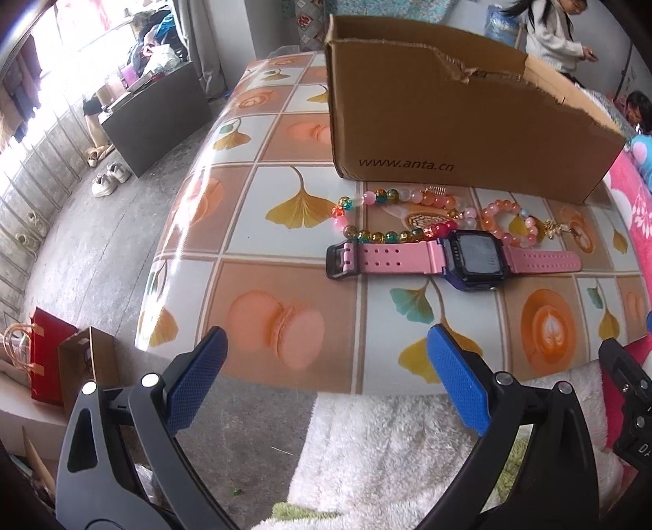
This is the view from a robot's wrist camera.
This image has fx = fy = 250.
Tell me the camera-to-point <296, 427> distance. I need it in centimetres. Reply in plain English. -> It's 49.0 centimeters away.
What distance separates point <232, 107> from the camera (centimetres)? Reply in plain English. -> Looks like 29.4 centimeters.
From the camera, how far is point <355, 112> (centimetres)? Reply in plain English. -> About 13.7 centimeters.
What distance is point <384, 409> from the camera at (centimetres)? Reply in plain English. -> It's roughly 13.2 centimeters from the lens.
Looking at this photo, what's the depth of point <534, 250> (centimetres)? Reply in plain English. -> About 15.0 centimeters.
